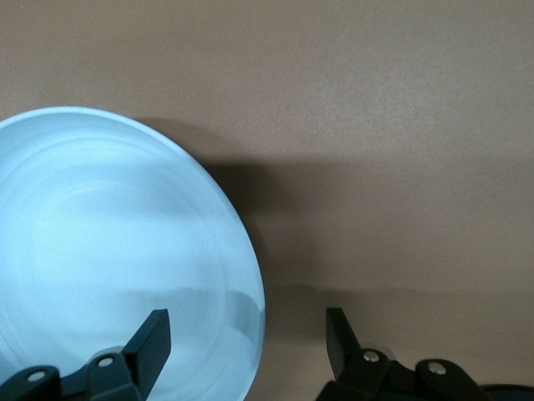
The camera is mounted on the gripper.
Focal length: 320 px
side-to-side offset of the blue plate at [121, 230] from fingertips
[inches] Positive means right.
-3.0
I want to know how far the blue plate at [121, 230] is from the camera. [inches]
7.5
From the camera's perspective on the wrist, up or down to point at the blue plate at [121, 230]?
up
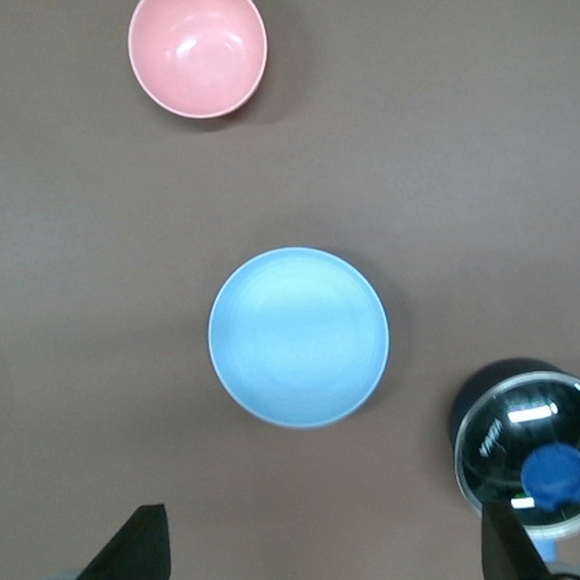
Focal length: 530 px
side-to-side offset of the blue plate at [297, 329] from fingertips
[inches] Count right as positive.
-2.2
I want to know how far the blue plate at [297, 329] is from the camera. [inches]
23.7
